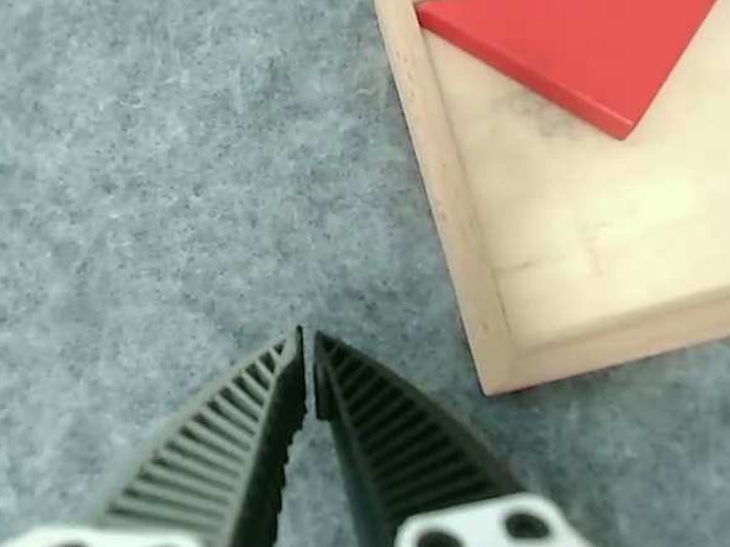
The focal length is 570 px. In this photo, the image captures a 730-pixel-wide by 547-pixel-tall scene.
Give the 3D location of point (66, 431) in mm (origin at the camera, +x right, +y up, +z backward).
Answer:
(-70, -37, -134)

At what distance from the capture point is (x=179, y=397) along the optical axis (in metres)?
0.135

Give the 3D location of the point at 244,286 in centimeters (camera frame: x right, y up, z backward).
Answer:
(-2.9, -0.3, -13.8)

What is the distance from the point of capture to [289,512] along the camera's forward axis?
5.22 inches

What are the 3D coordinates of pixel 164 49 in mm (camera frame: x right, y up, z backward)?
(-52, 58, -148)

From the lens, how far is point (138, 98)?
0.146 meters

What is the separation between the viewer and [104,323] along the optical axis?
5.40 inches

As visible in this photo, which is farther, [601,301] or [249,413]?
[601,301]

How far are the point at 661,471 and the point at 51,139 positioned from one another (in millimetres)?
170

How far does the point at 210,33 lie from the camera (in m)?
0.148

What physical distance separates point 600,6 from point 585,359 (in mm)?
87

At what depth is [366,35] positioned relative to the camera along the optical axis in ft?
0.478

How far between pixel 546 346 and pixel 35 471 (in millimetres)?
122

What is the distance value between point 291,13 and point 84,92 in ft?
0.188

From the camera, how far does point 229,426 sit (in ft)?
0.314

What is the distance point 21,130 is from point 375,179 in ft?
0.302

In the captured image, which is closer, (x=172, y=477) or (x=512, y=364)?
(x=172, y=477)

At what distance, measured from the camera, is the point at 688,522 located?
0.133 m

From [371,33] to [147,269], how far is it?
0.082 meters

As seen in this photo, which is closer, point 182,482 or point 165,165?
point 182,482

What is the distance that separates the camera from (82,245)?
14.0cm
